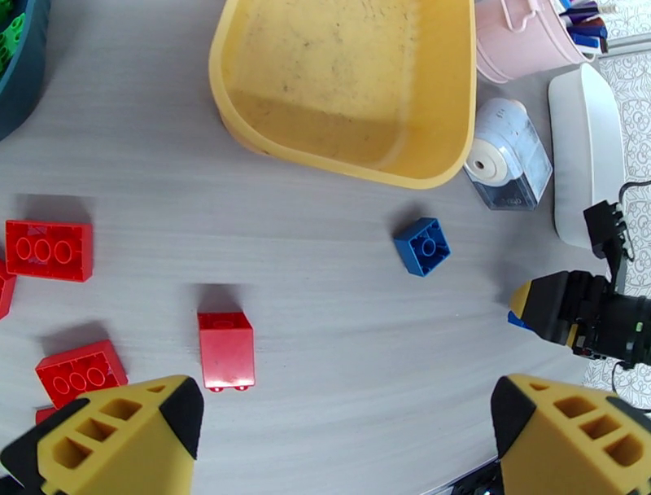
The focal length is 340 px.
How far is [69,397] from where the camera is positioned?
0.143 m

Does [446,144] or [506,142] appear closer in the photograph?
[446,144]

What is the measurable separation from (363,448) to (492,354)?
17.5 cm

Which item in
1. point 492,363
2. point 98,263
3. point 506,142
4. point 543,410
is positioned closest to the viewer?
point 543,410

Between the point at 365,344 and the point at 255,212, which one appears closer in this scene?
the point at 255,212

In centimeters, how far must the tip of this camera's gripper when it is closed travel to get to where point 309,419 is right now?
17.7

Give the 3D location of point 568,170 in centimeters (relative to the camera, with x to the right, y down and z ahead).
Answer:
(27.9, -8.5, 33.1)

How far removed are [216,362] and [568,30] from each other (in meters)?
0.363

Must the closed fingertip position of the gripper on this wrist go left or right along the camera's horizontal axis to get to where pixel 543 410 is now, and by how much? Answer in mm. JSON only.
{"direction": "right", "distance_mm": 48}

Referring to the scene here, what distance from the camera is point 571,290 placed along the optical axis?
23.1 centimetres

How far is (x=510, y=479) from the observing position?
6.9 cm

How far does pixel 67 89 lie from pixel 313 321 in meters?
0.238

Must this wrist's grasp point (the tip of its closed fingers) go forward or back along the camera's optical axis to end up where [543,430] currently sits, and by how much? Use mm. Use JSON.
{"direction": "back", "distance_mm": 30}

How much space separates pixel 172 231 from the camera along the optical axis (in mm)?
190

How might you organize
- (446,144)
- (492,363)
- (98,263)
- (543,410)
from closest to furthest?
(543,410), (98,263), (446,144), (492,363)

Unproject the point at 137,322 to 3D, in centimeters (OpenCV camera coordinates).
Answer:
(-12.5, 5.1, 18.2)

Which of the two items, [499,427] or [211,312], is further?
[211,312]

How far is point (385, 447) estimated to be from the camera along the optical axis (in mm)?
277

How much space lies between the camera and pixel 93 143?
0.161m

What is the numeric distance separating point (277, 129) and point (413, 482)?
0.379 m

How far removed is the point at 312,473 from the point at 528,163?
0.324m

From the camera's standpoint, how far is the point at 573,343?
8.64 inches

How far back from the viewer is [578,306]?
0.220m

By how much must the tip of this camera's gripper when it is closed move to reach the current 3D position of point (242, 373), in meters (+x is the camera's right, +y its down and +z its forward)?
(-0.058, 0.029, 0.094)

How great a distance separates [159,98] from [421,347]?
0.914 feet

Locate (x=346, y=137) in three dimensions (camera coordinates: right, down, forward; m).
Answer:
(0.007, -0.072, 0.232)

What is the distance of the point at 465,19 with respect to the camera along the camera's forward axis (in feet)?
0.655
